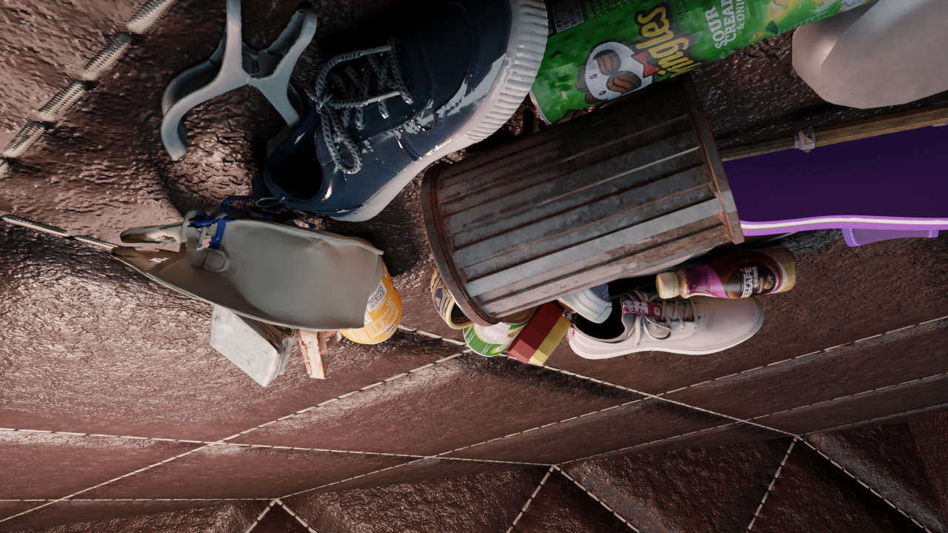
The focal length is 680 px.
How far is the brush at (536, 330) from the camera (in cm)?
87.5
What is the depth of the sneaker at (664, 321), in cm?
90.4
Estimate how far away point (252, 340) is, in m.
0.765
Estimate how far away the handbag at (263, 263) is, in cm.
57.0
